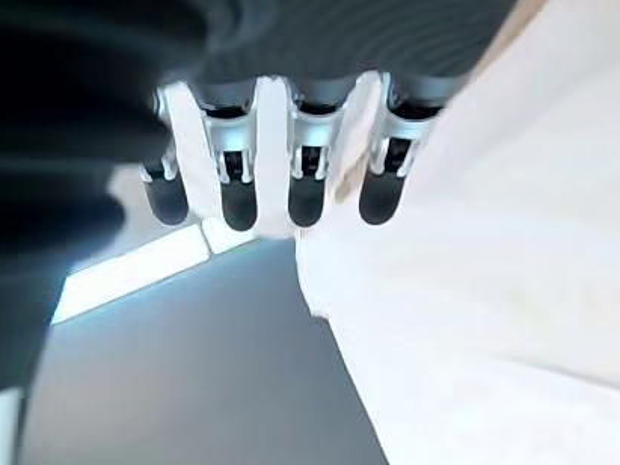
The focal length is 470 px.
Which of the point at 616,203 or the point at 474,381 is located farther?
the point at 474,381

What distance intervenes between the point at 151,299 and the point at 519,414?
113.7cm

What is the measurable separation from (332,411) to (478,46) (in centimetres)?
132.6

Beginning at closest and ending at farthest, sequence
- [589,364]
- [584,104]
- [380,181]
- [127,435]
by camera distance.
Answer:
[380,181] < [584,104] < [589,364] < [127,435]

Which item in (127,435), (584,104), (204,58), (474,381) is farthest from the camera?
(127,435)

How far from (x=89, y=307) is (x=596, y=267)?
53.52 inches

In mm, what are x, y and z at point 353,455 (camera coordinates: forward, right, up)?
(1281, 124, -614)

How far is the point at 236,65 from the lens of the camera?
0.287 feet

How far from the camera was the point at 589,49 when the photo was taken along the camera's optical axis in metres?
0.270

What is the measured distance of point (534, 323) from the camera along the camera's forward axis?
1.248ft

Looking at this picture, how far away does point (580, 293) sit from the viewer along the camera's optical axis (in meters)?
0.332

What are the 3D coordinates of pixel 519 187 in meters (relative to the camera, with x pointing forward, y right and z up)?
(0.346, 0.135, 0.027)

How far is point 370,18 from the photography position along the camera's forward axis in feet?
0.269

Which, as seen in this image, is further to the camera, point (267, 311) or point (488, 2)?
point (267, 311)

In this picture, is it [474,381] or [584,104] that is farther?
[474,381]

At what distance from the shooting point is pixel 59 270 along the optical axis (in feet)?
0.189

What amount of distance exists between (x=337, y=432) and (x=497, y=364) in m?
0.959

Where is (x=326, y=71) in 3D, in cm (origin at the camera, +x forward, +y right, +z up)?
(9.2, 0.2, 2.8)

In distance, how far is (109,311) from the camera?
1360mm

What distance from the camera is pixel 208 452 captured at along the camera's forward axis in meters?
1.276

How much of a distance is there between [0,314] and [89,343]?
1.464m

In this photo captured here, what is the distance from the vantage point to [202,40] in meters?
0.065

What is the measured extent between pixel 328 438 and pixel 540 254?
1098 mm
